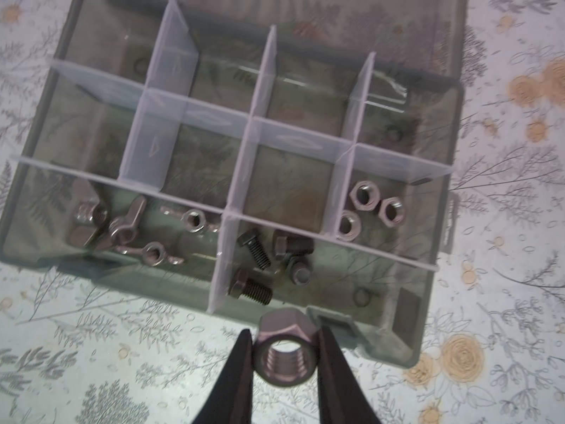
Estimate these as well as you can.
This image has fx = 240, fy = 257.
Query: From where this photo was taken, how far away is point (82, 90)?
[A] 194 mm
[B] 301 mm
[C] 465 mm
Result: [A] 194 mm
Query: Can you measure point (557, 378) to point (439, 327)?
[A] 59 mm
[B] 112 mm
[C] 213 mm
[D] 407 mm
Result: [B] 112 mm
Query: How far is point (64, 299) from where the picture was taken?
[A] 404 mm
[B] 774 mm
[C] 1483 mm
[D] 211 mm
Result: [D] 211 mm
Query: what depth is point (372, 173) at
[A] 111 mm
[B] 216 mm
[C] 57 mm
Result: [B] 216 mm
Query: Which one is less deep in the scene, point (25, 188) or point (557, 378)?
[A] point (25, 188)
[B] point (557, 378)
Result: [A] point (25, 188)
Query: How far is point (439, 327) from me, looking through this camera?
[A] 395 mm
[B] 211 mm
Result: [B] 211 mm
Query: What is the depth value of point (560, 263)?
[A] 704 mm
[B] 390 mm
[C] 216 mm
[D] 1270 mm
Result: [C] 216 mm
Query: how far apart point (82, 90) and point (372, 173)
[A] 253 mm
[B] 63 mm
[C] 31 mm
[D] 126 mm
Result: [A] 253 mm
